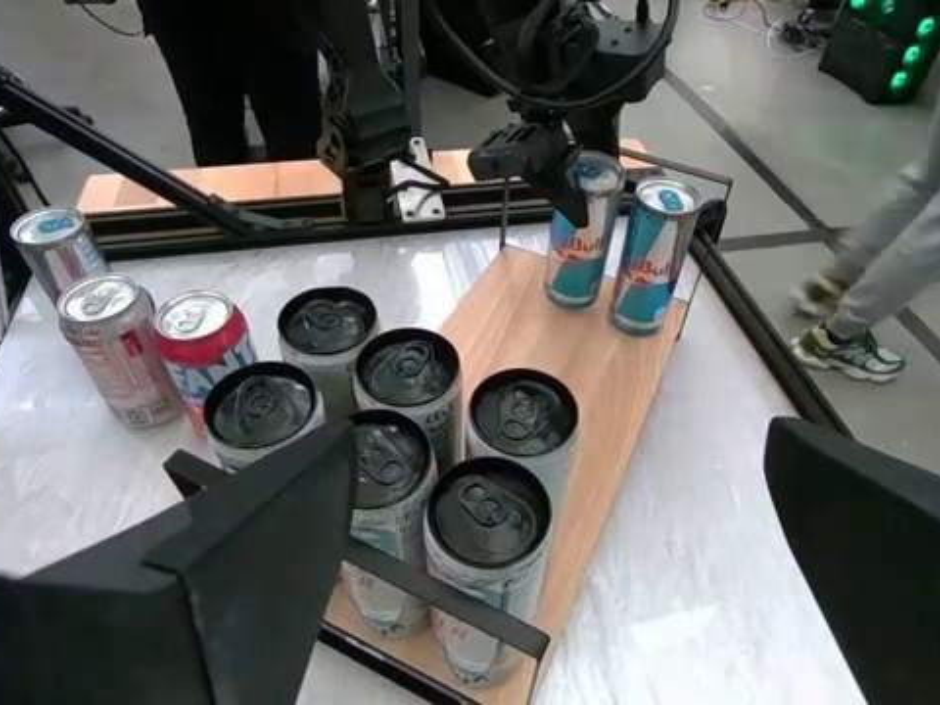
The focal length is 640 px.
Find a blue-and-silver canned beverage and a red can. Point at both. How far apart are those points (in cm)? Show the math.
Blue-and-silver canned beverage: at (668, 202), depth ~ 50.3 cm
Red can: at (206, 351), depth ~ 44.6 cm
Offset across the image ~ 36.0 cm
Depth offset = 50.3 - 44.6 = 5.7 cm
Total distance = sqrt(offset across the image**2 + depth offset**2) = sqrt(36.0**2 + 5.7**2) = 36.4 cm
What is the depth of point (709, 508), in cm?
51.1
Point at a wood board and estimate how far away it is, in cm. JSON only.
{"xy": [508, 329], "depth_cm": 57.8}
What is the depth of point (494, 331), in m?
0.574
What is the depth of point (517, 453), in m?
0.294
